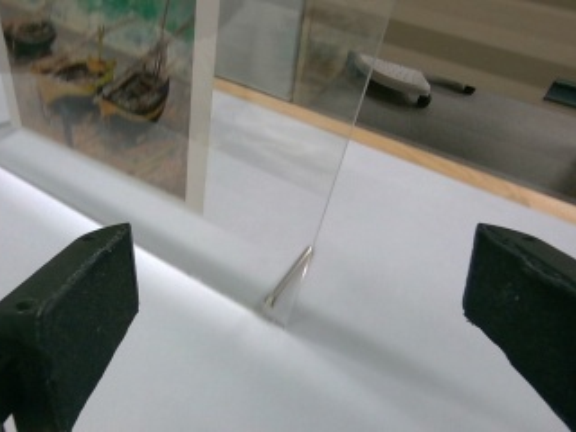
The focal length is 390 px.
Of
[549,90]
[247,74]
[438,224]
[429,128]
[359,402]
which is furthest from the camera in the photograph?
[429,128]

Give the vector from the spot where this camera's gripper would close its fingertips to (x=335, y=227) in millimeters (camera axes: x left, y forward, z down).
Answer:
(-35, 203, 1)

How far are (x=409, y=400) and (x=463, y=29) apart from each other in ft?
4.064

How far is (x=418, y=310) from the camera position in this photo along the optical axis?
26.8 cm

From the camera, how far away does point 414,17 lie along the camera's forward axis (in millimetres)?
1213

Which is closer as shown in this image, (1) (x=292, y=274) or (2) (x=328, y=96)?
(2) (x=328, y=96)

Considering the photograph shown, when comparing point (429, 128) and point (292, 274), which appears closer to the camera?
point (292, 274)

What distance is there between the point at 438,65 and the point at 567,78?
1.139 feet

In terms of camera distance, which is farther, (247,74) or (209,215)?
(209,215)

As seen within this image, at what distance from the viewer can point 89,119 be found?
26.2 cm

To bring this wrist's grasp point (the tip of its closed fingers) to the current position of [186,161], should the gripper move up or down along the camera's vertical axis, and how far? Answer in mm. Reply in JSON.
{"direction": "up", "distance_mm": 44}

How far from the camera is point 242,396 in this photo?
211 millimetres

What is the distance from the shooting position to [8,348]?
0.195 ft

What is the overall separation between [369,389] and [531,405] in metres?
0.095

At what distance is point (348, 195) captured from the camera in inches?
13.61

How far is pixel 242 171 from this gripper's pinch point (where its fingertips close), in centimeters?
12.9

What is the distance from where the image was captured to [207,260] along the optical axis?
27.5cm

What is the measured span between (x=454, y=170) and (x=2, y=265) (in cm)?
41.3

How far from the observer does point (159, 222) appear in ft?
0.955

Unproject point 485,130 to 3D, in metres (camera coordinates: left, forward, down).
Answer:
(-0.829, 1.689, -0.361)

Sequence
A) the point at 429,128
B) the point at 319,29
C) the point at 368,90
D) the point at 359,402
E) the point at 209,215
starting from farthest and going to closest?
the point at 368,90
the point at 429,128
the point at 209,215
the point at 359,402
the point at 319,29

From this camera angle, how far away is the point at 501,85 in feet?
4.000

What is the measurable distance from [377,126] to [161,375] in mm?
1538

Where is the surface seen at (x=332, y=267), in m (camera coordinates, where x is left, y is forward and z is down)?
(-0.031, 0.286, 0.037)

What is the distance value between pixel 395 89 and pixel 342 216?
1.709 meters

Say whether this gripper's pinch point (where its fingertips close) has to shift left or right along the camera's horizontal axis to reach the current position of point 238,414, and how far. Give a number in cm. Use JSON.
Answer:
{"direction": "left", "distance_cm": 2.9}

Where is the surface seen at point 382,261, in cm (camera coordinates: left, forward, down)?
(-7.0, 29.6, 3.4)
